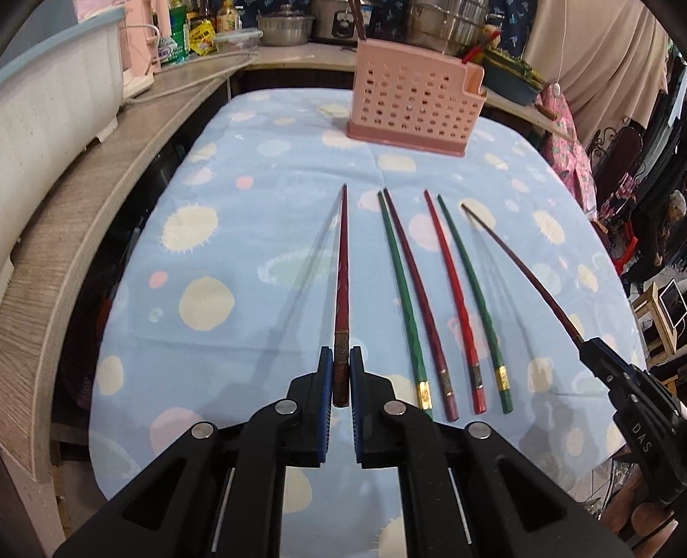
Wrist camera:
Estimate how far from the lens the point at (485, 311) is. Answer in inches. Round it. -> 9 in.
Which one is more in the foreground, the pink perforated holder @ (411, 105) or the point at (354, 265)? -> The point at (354, 265).
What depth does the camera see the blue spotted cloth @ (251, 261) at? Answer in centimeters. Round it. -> 22 cm.
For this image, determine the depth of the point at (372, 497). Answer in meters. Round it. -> 0.14 m.
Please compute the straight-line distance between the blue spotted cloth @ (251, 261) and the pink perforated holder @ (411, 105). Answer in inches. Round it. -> 11 in.
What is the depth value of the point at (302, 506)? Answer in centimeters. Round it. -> 13 cm.
